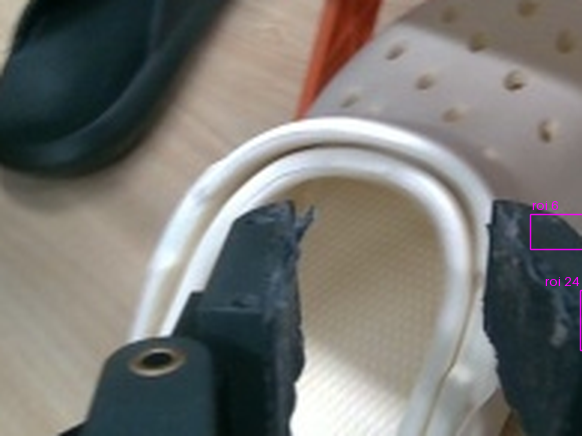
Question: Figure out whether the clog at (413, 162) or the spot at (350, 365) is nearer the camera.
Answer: the clog at (413, 162)

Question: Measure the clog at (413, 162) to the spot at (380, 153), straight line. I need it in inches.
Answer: approx. 0.4 inches

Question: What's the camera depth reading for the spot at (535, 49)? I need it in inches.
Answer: approx. 7.7 inches

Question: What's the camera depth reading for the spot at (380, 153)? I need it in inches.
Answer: approx. 6.7 inches

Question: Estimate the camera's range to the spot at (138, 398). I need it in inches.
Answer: approx. 2.6 inches

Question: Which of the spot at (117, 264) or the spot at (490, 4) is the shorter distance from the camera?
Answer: the spot at (490, 4)

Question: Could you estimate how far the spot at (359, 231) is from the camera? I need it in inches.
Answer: approx. 7.6 inches

